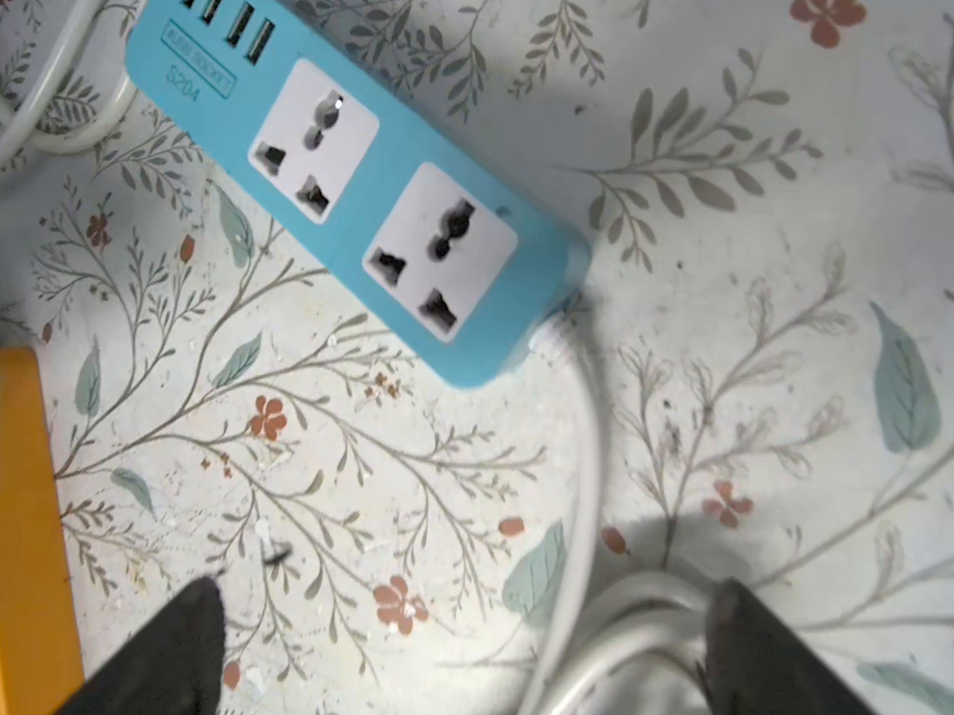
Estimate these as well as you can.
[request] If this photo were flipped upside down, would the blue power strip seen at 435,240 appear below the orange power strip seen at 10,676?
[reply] yes
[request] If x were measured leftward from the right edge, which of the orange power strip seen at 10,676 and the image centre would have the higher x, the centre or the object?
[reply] the object
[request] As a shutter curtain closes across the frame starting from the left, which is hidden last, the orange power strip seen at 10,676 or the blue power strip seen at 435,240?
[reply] the blue power strip
